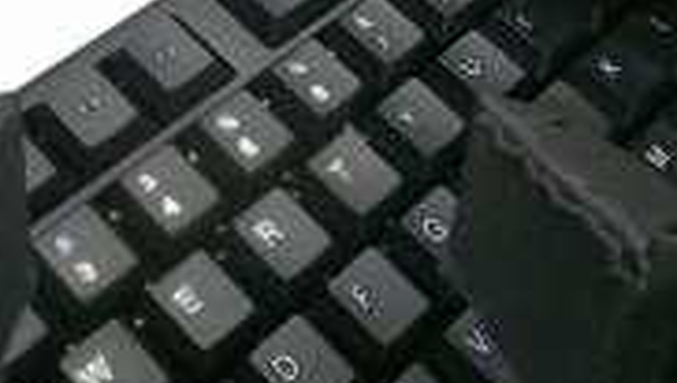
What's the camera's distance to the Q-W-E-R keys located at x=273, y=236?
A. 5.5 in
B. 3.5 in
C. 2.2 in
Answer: A.
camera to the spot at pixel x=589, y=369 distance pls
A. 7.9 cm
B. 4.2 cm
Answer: A.
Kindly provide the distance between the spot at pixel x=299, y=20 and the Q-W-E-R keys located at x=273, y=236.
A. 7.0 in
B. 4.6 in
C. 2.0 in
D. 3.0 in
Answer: C.
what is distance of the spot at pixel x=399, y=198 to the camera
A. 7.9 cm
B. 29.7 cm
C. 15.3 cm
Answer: C.
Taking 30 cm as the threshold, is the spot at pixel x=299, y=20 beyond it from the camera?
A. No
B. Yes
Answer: A.
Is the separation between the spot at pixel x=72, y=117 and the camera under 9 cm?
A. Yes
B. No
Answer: B.
